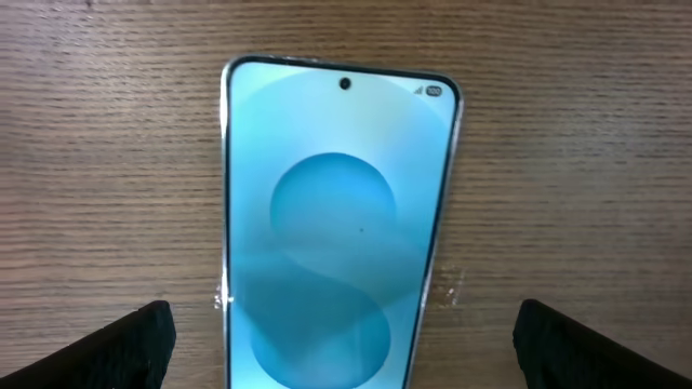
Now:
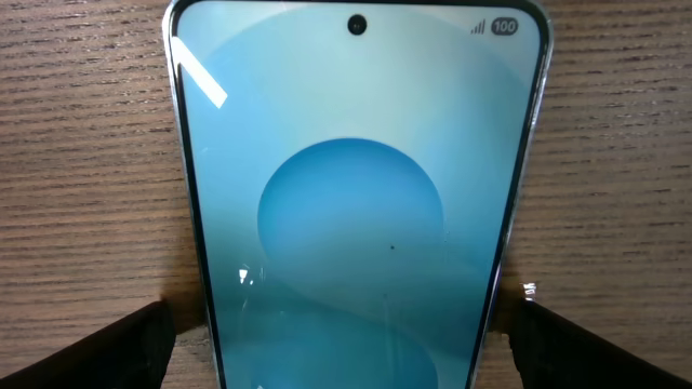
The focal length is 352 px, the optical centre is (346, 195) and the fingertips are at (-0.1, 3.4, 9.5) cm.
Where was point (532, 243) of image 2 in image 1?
[458, 235]
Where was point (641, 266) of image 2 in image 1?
[534, 256]
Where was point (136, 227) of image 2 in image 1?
[176, 209]
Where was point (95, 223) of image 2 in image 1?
[145, 204]
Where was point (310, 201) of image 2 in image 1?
[307, 195]
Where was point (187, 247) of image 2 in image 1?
[213, 227]
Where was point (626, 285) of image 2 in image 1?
[525, 270]
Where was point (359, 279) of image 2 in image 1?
[337, 254]
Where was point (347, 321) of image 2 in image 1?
[326, 286]
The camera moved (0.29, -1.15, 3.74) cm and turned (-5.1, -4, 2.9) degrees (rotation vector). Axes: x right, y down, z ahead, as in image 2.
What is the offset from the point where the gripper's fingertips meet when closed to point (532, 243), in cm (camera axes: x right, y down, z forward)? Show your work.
In image 1: (458, 235)
Lens distortion: small
Without the rotation = (458, 235) rotated by (5.1, 4, -2.9) degrees = (486, 198)
Parallax in x = 486 - 532 = -46 px
Pixels from centre = 486 - 346 = 140 px
Depth = (focal length * move right - pixels from centre * move ahead) / parallax = (352 * 0.29 - 140 * 3.74) / (-46) = (102.08 - 523.6) / (-46) = -421.52 / (-46) = 9.2 cm
Right of the camera = (x - centre x) * depth / focal length = (532 - 346) * 9.2 / 352 = 4.9 cm
Down from the camera = (y - centre y) * depth / focal length = (243 - 195) * 9.2 / 352 = 1.3 cm
From the fingertips = (right, down, depth) - fingertips = (4.9, 1.3, 9.2) - (-0.1, 3.4, 9.5) = (5.0, -2.1, -0.3) cm
If I closed now, would that point be between the fingertips? no
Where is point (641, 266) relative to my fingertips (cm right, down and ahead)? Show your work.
In image 1: (534, 256)
Lens distortion: small
Without the rotation = (534, 256) rotated by (5.1, 4, -2.9) degrees = (567, 216)
Parallax in x = 567 - 641 = -74 px
Pixels from centre = 567 - 346 = 221 px
Depth = (focal length * move right - pixels from centre * move ahead) / parallax = (352 * 0.29 - 221 * 3.74) / (-74) = (102.08 - 826.54) / (-74) = -724.46 / (-74) = 9.8 cm
Right of the camera: about 8.4 cm
Down from the camera: about 2.0 cm
From the fingertips = (right, down, depth) - fingertips = (8.4, 2.0, 9.8) - (-0.1, 3.4, 9.5) = (8.5, -1.4, 0.3) cm
If I closed now, would that point be between the fingertips? no
